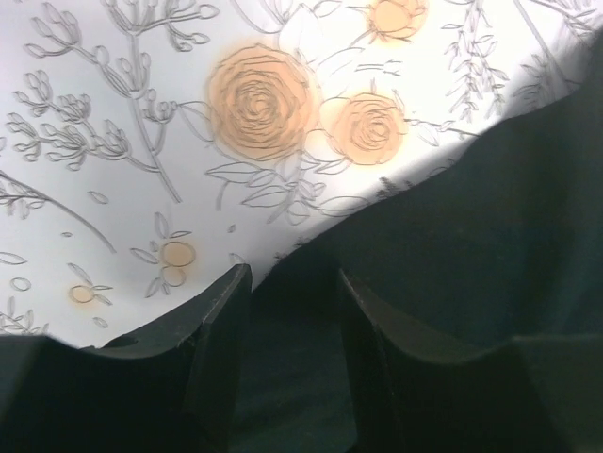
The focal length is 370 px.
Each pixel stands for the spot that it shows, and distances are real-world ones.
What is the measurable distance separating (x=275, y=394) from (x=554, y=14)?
7.34 inches

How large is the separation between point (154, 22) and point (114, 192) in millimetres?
59

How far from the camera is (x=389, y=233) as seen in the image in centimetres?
14.8

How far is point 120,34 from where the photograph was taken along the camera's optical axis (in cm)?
11.7

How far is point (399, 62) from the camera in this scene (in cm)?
13.0

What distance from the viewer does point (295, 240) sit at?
0.149 m

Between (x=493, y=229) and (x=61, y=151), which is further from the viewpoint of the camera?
(x=493, y=229)

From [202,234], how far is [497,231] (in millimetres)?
119

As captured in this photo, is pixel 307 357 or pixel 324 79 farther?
pixel 307 357

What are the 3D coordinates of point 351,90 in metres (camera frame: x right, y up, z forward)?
(0.021, 0.050, 0.131)

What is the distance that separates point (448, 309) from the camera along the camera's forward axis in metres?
0.158

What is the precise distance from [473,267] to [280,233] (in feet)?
0.271

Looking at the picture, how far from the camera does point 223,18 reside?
4.67 inches

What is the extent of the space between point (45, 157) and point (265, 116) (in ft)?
0.255

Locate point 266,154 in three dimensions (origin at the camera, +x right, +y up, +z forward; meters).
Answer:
(-0.010, 0.028, 0.136)

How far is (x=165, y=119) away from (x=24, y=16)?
49 mm

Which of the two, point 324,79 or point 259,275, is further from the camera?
point 259,275

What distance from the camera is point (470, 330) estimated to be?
0.527ft

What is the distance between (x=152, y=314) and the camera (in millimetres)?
153

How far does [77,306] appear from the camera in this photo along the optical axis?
148 millimetres

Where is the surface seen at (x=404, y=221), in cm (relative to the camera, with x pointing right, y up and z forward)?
(4.4, 0.3, 14.7)
